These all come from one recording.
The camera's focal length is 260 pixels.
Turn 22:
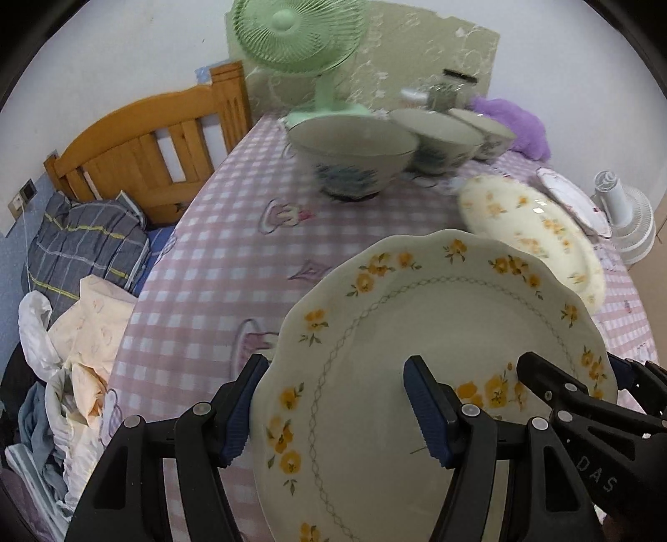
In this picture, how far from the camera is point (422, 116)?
approximately 11.3 inches
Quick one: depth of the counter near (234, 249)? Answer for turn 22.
approximately 8.6 inches
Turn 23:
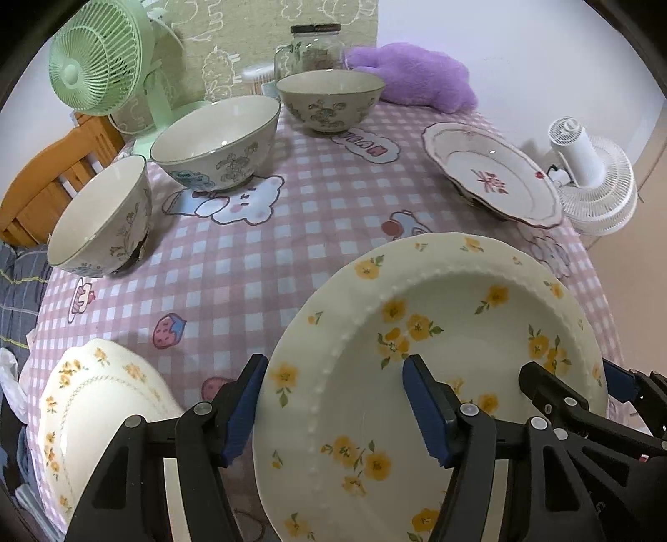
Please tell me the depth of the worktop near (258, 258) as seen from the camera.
approximately 7.3 inches
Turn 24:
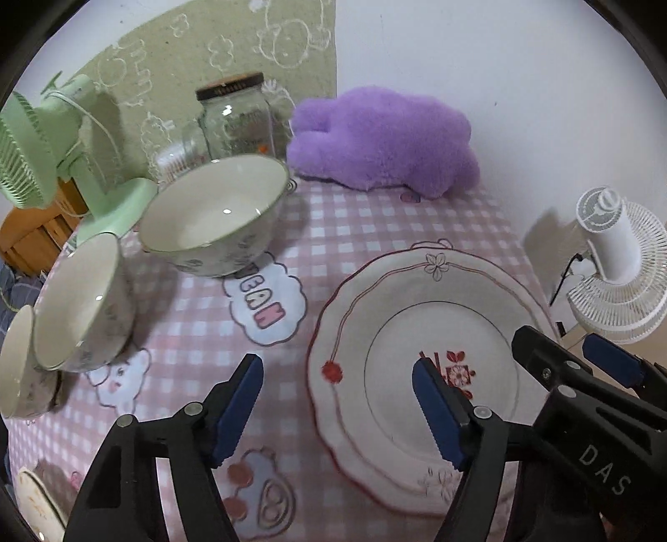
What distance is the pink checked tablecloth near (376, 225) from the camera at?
approximately 9.4 inches
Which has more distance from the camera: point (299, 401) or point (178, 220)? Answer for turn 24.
point (178, 220)
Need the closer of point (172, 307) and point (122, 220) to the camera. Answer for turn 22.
point (172, 307)
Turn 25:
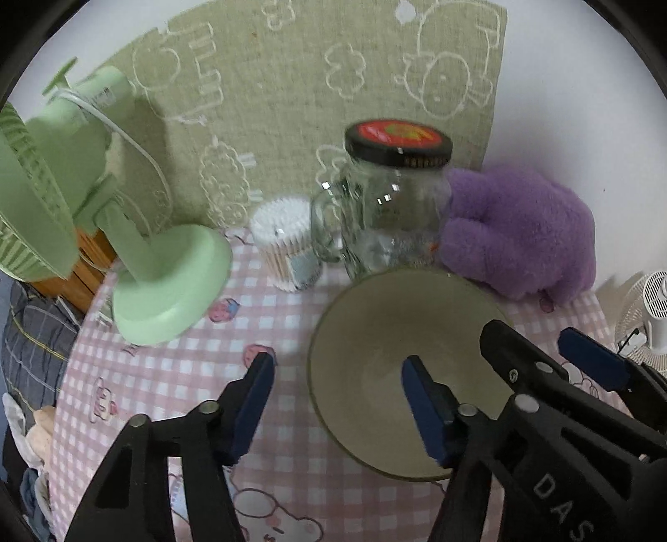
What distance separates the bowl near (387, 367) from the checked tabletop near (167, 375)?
approximately 7.6 inches
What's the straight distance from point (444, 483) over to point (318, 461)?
approximately 3.6 inches
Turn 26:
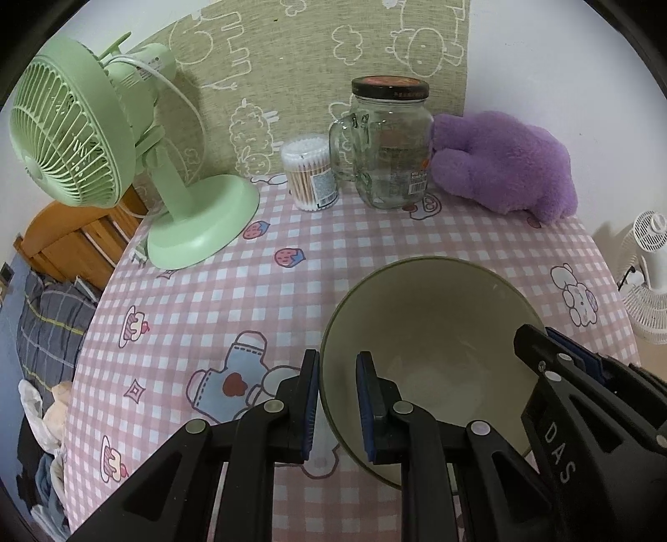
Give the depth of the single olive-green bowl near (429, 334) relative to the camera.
approximately 6.0 inches
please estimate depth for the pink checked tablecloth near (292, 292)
approximately 8.7 inches
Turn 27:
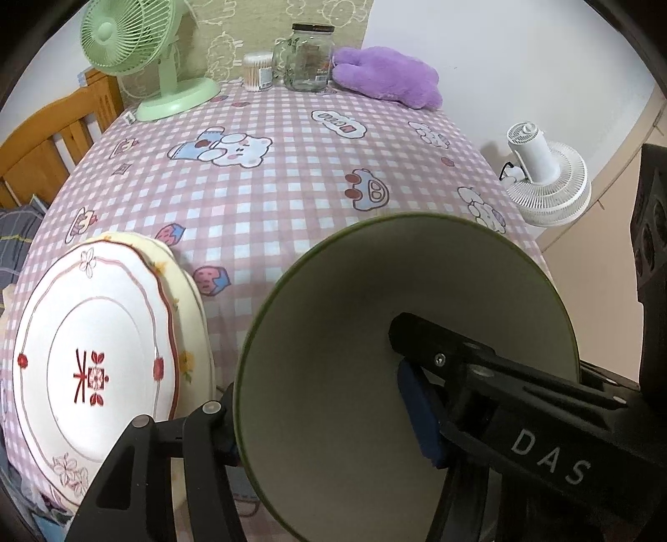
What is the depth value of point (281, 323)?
approximately 3.2 inches
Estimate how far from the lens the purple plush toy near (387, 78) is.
approximately 13.5 inches
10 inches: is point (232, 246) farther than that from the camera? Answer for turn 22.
no
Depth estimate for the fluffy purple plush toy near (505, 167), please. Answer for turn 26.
approximately 8.4 inches
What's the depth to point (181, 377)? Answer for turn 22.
approximately 6.0 inches
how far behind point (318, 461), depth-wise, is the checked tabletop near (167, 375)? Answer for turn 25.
approximately 1.5 inches
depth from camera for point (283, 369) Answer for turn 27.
approximately 3.3 inches
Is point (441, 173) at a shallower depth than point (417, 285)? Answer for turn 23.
no
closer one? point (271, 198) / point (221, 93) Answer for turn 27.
point (271, 198)
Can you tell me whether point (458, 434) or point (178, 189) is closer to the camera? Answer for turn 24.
point (458, 434)
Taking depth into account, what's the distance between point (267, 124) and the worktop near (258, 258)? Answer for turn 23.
approximately 4.2 inches
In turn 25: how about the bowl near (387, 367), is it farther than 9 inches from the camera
no
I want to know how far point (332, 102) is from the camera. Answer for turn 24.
approximately 9.4 inches
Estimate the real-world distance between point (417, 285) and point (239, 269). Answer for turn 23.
approximately 5.0 inches
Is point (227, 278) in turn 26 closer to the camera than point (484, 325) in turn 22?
no
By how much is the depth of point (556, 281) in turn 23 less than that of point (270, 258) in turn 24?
4.0 inches
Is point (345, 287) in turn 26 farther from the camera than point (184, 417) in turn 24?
yes
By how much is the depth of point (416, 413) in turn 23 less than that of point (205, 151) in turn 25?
5.0 inches
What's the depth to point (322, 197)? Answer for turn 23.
approximately 8.4 inches
